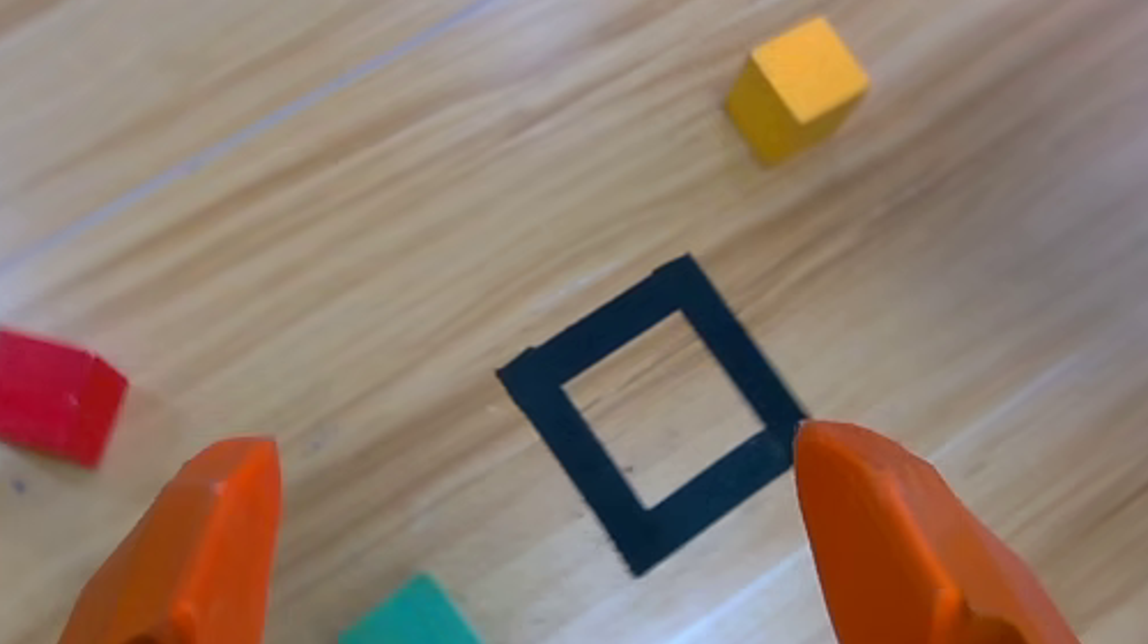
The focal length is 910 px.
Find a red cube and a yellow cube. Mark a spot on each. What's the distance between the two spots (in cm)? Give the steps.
Red cube: pixel (42, 394), depth ≈ 33.4 cm
Yellow cube: pixel (799, 83), depth ≈ 37.6 cm
Gap across the image ≈ 32.3 cm
Depth gap = 37.6 − 33.4 = 4.2 cm
Straight-line distance = √(gap across the image² + depth gap²) = √(32.3² + 4.2²) = 32.6 cm
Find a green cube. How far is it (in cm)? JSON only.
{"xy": [417, 633], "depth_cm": 31.7}
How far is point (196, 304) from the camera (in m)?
0.387
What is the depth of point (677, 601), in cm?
36.4
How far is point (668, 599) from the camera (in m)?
0.364
